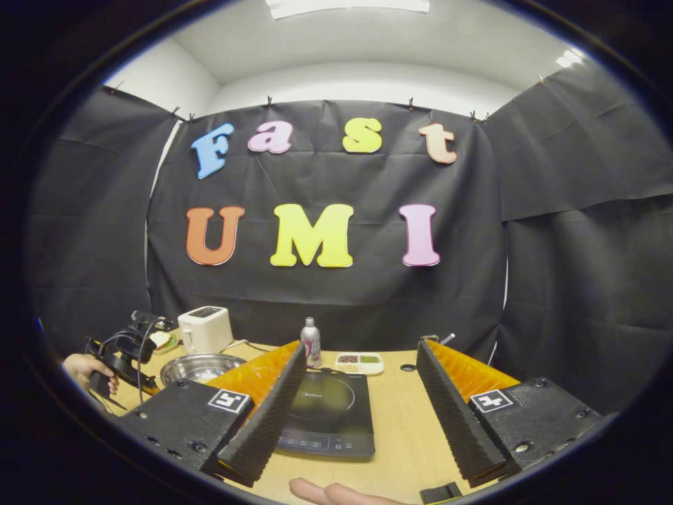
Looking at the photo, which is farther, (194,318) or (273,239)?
(273,239)

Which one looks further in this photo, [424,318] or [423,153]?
[423,153]

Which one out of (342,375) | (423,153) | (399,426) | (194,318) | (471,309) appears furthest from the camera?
(423,153)

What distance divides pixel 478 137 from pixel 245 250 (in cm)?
144.5

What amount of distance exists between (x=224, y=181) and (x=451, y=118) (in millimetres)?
1375

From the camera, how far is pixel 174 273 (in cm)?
96.1

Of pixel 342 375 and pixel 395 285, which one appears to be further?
pixel 395 285

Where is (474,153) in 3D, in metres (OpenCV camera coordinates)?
(0.726, -0.624, 0.936)

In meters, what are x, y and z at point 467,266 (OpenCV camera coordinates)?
(0.589, 0.071, 0.887)

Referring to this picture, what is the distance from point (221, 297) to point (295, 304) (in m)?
0.372

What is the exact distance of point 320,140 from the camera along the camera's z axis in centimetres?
105.9

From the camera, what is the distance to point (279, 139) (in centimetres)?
105.5

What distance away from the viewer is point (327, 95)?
112.7 cm

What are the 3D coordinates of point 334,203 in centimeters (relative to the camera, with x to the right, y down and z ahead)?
(-1.1, -26.1, 102.3)

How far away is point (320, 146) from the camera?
105.6 cm

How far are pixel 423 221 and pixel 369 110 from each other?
83.7 cm

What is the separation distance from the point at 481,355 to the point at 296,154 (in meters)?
1.491

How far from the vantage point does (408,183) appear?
38.69 inches

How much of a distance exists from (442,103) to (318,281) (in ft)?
4.971

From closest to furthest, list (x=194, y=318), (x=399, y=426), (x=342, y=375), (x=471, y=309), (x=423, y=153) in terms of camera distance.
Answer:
1. (x=399, y=426)
2. (x=342, y=375)
3. (x=194, y=318)
4. (x=471, y=309)
5. (x=423, y=153)

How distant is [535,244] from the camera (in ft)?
2.165

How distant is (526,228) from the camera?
715mm

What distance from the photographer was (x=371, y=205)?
1.002 m
